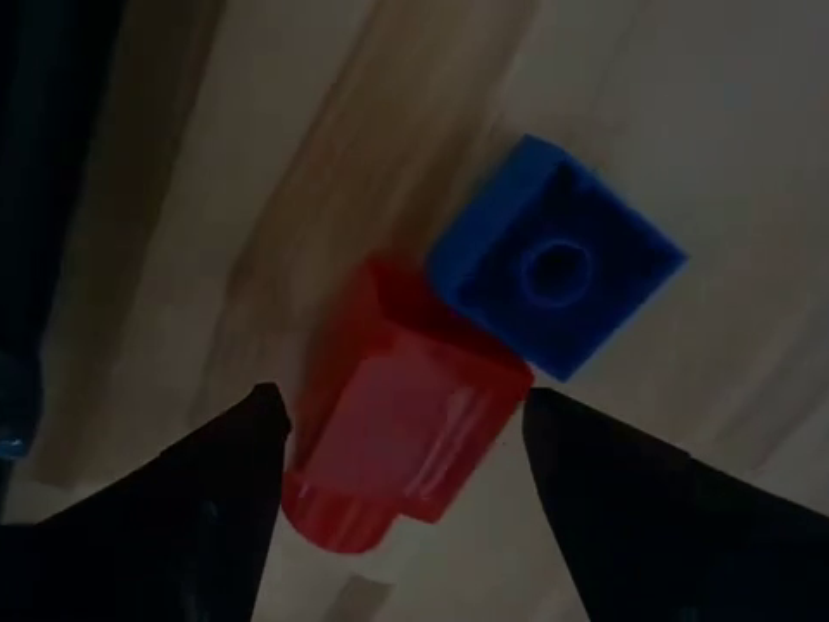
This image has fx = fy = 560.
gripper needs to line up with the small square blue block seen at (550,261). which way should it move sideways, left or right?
Right.
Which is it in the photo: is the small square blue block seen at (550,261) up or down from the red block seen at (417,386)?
Up.
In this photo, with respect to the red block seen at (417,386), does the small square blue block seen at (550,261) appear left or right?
Right.
